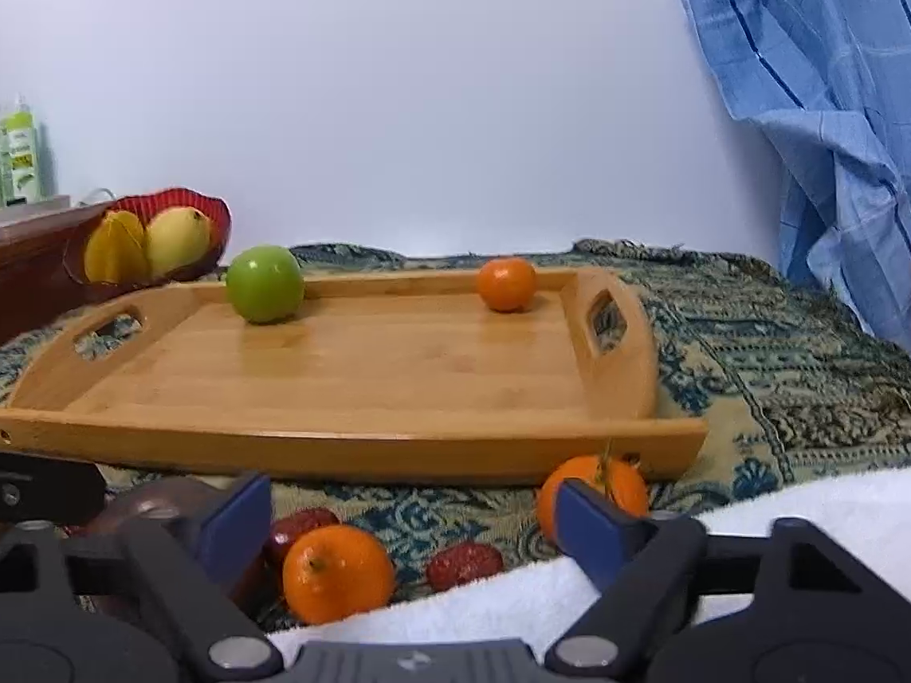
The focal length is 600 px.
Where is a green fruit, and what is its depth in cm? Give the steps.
Location: (265, 282)
Edges: (257, 246), (272, 321)
Size in the image = sqrt((272 - 257)^2 + (321 - 246)^2) = 76 px
True size ≈ 5.7 cm
Distance = focal length * true size / size in the image = 600 * 5.7 / 76 = 45.0 cm
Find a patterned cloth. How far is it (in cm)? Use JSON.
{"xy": [802, 397], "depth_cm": 28.2}
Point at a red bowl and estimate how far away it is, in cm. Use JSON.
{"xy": [221, 228], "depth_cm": 69.6}
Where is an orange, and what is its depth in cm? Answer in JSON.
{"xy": [336, 574], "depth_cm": 17.0}
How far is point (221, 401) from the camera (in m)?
0.316
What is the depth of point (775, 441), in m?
0.241
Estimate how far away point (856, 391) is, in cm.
28.2
